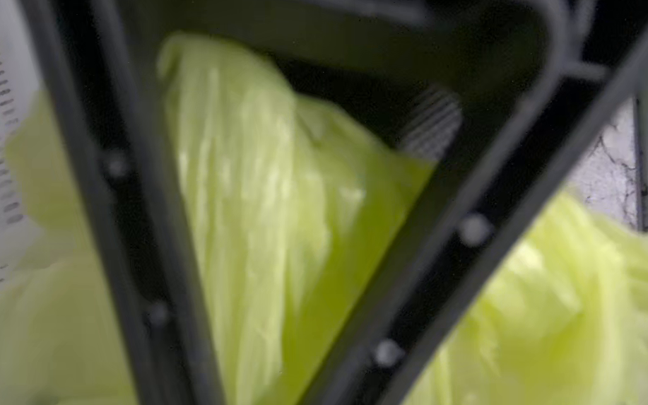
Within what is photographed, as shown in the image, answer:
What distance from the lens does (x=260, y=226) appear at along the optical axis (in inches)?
2.76

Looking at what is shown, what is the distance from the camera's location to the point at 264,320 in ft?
0.232

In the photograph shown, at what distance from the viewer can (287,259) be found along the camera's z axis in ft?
0.235

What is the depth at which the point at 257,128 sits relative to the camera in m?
0.071

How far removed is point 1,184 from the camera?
11.60 inches

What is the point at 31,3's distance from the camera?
0.047 m
